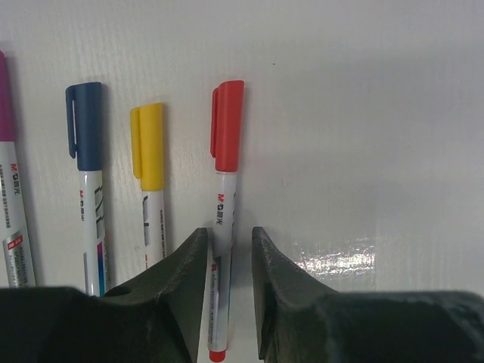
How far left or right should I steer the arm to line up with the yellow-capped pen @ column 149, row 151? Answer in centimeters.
3.6 centimetres left

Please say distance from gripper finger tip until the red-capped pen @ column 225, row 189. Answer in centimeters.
2.3 centimetres

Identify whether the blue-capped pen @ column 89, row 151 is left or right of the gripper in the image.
left

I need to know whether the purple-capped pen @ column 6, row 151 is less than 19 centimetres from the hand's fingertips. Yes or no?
yes

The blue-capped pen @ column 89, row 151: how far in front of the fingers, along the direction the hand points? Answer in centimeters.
2.1 centimetres

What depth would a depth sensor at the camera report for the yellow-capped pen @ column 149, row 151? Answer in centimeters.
13.5 centimetres

